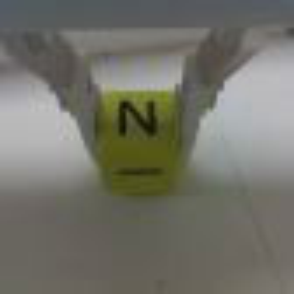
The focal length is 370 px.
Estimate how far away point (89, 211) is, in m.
0.179
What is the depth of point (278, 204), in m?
0.180
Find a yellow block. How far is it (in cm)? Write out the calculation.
Location: (138, 141)
Opposite edges: (99, 141), (176, 141)
Size in pixels = 176 - 99 = 77 px
Actual size ≈ 3.6 cm
Depth = focal length · actual size / size in pixels = 370 · 3.6 / 77 = 17.3 cm
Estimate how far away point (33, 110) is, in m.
0.218
